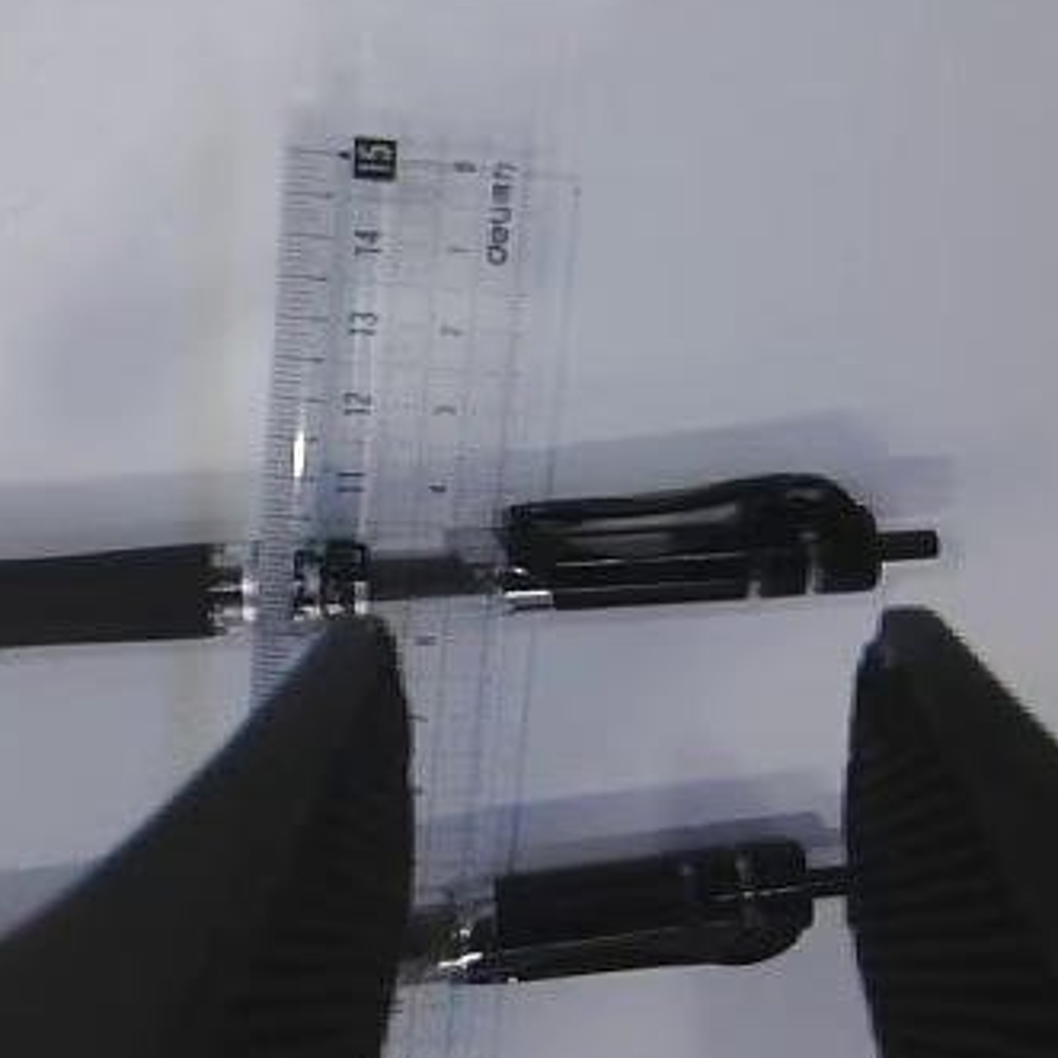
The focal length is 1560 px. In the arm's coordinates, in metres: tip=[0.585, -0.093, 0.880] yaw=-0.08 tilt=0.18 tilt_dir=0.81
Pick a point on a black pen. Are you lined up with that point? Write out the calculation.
Black pen: at (634, 912)
Spot straight below the gripper: (534, 334)
Gap right in the image ~ 0.011 m
Gap up in the image ~ -0.075 m
Image right, in the arm's axes = (cos(yaw), sin(yaw)) = (cos(-0.08), sin(-0.08)) = (0.997, -0.080)
Image up, in the arm's axes = (-sin(yaw), cos(yaw)) = (0.080, 0.997)
Move = gap right * image right + gap up * image up = 0.011 * (0.997, -0.080) + (-0.075) * (0.080, 0.997) = (0.005, -0.076) m
Goal = tip + move = (0.585, -0.093) + (0.005, -0.076) = (0.590, -0.169) m
Distance to move = sqrt(0.005**2 + (-0.076)**2) = 0.076 m
Lined up (within 0.02 m)? 0.076 >= 0.02, so no
